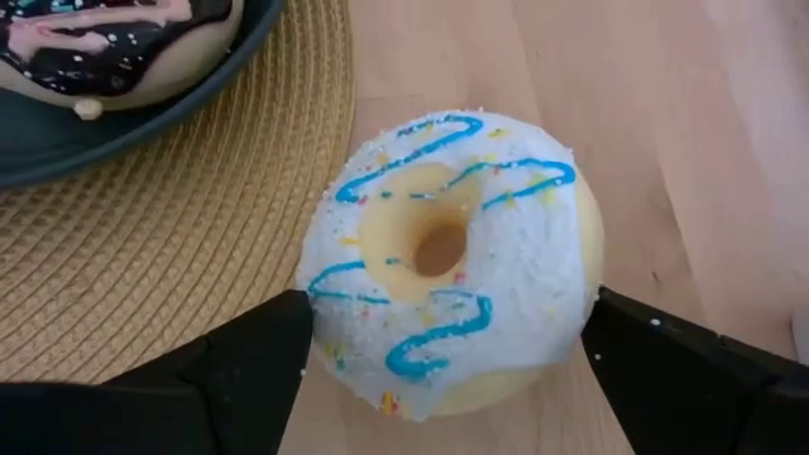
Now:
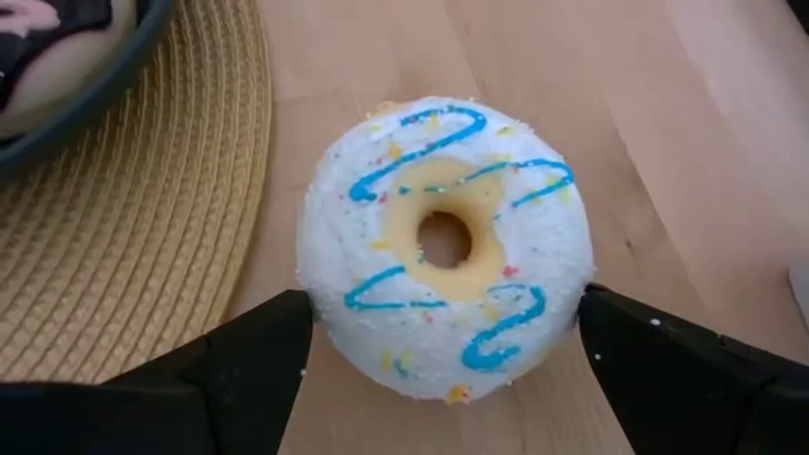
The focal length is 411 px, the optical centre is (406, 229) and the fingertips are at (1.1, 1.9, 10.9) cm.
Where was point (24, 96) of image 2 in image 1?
[155, 76]
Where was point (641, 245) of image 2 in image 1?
[665, 277]
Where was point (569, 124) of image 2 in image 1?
[616, 159]
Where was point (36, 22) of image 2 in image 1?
[172, 14]
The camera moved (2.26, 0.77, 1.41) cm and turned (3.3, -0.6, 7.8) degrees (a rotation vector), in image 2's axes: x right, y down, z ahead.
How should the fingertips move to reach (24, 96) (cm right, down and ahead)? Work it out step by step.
In image 1: (155, 76)
Lens distortion: small
With the camera's turn undone = (155, 76) rotated by (-3.3, 0.6, -7.8) degrees = (149, 137)
Disparity in x = 149 − 24 = 125 px
Pixels from centre = 149 − 406 = -257 px
Depth = (focal length × move right − pixels from centre × move ahead) / disparity = (411 × 2.26 − (-257) × 1.41) / 125 = (928.86 − (-362.37)) / 125 = 1291.23 / 125 = 10.3 cm
Right of the camera = (x − centre x) × depth / focal length = (24 − 406) × 10.3 / 411 = -9.6 cm
Down from the camera = (y − centre y) × depth / focal length = (96 − 229) × 10.3 / 411 = -3.3 cm
Offset = (right, down, depth) − fingertips = (-9.6, -3.3, 10.3) − (1.1, 1.9, 10.9) = (-10.7, -5.2, -0.6) cm
Between the fingers? no
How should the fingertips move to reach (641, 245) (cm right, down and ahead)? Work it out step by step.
In image 1: (665, 277)
Lens distortion: small
With the camera's turn undone = (665, 277) rotated by (-3.3, 0.6, -7.8) degrees = (678, 265)
Disparity in x = 678 − 641 = 37 px
Pixels from centre = 678 − 406 = 272 px
Depth = (focal length × move right − pixels from centre × move ahead) / disparity = (411 × 2.26 − 272 × 1.41) / 37 = (928.86 − 383.52) / 37 = 545.34 / 37 = 14.7 cm
Right of the camera = (x − centre x) × depth / focal length = (641 − 406) × 14.7 / 411 = 8.4 cm
Down from the camera = (y − centre y) × depth / focal length = (245 − 229) × 14.7 / 411 = 0.6 cm
Offset = (right, down, depth) − fingertips = (8.4, 0.6, 14.7) − (1.1, 1.9, 10.9) = (7.3, -1.3, 3.8) cm
Between the fingers? no
